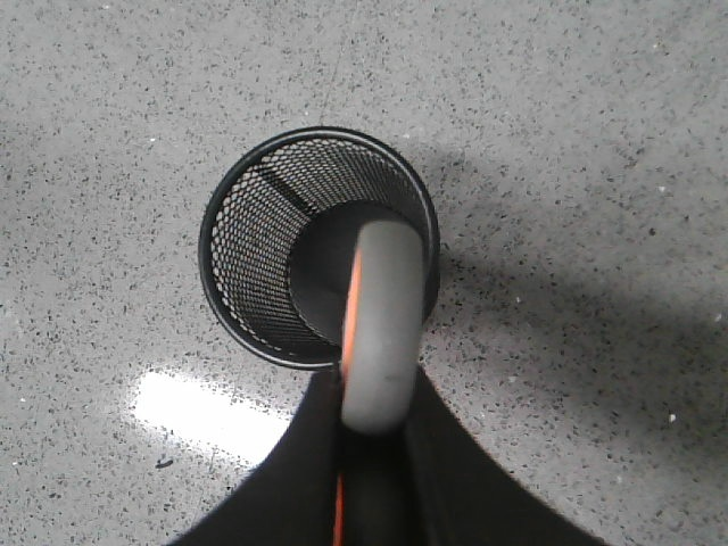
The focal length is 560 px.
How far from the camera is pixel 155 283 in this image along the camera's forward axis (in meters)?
0.311

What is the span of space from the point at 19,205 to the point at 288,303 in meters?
0.179

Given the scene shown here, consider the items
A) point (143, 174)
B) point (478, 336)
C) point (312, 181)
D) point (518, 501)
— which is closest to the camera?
point (518, 501)

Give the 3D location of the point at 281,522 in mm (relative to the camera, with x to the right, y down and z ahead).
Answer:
(-10, 30, 65)

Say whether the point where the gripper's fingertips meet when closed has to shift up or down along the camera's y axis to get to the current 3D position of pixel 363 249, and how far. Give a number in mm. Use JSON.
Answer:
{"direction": "up", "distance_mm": 34}

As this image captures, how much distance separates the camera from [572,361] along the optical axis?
270mm

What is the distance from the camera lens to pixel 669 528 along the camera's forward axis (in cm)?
25.2

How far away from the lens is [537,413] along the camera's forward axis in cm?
26.9

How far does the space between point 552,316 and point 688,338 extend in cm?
6.1

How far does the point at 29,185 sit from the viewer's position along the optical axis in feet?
1.094

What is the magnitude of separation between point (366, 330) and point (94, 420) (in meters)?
0.276

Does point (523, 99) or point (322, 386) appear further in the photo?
point (523, 99)

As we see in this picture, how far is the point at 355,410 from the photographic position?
3.38 inches

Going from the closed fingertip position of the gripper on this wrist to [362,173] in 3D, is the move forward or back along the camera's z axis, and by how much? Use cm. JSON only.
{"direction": "forward", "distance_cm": 12.9}

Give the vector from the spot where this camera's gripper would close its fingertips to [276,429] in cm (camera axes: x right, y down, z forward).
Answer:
(-4.8, 5.5, 17.0)

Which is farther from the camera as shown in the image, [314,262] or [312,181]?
[314,262]

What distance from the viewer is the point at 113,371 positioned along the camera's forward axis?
1.007ft

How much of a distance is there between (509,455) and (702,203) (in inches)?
6.05

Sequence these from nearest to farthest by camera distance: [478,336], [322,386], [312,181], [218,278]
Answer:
[322,386]
[218,278]
[312,181]
[478,336]

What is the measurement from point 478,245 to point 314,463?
220mm

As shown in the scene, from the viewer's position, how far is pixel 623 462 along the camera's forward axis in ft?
0.851

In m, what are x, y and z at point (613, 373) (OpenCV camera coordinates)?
(0.116, 0.053, 0.266)

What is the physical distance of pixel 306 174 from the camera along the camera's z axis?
24.2cm

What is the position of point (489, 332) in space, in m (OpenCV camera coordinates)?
(0.061, 0.036, 0.279)

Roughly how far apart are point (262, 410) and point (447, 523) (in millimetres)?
241

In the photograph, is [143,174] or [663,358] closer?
[663,358]

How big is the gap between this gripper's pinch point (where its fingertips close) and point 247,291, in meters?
0.129
